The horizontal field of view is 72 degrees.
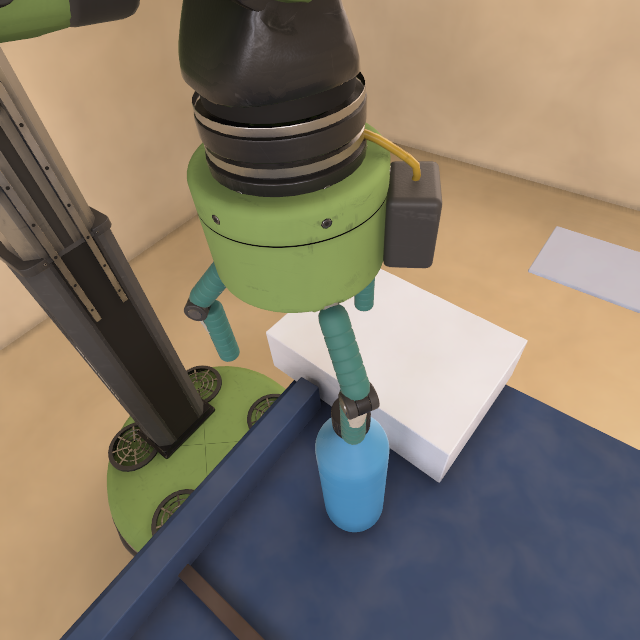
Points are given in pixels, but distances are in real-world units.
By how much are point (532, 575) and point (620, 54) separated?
6.616 feet

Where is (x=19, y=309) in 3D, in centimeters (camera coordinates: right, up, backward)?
(-117.5, 4.1, -170.5)

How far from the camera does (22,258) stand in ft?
2.137

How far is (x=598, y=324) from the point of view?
1591 mm

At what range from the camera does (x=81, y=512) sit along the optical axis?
127.7 centimetres

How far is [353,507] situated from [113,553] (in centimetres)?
108.0

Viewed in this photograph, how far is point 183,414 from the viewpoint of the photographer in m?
1.100

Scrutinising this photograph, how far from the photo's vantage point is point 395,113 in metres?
2.433

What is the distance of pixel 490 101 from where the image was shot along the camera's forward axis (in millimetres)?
2086

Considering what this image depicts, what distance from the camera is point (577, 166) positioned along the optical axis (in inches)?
80.11

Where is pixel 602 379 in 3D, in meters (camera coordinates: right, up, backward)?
(0.935, -0.197, -1.443)

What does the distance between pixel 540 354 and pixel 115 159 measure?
1786 millimetres

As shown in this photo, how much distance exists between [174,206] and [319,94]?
83.73 inches

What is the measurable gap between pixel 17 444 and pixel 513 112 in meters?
2.439

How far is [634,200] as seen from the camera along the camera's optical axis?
1980 millimetres

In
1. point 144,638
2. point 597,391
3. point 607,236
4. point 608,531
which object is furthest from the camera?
point 607,236

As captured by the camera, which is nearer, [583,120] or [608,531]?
[608,531]

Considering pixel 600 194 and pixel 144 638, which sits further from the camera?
pixel 600 194

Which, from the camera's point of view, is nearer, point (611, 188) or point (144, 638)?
point (144, 638)

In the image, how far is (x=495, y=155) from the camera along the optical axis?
2.239m

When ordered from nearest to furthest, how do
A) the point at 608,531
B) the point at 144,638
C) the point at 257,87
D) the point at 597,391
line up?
the point at 257,87 → the point at 144,638 → the point at 608,531 → the point at 597,391

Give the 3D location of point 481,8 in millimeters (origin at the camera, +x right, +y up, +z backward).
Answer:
(691, 1334, -1867)

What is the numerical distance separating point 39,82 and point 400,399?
5.368 ft
